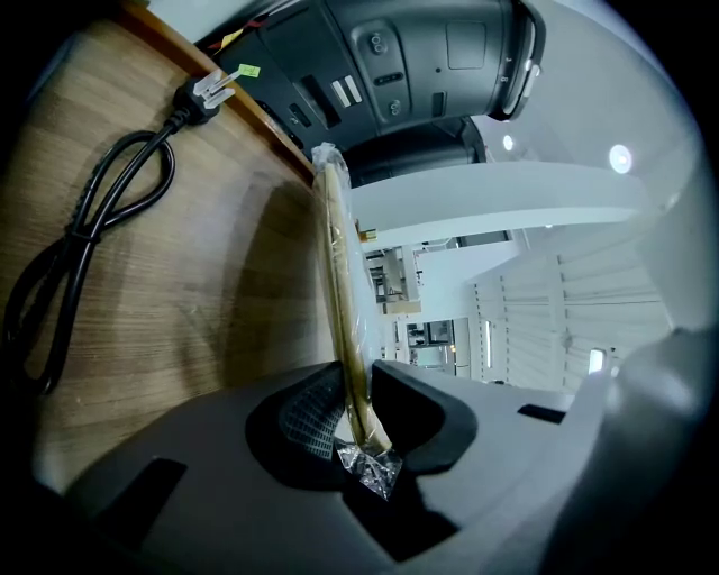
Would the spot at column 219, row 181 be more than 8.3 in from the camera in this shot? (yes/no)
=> No.
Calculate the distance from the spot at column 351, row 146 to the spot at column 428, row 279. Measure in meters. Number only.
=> 4.087
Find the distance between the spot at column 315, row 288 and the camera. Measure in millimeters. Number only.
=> 195
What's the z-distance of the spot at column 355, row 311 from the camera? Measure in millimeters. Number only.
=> 101
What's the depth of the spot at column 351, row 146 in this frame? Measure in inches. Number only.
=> 23.6
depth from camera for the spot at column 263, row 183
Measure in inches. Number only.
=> 5.0
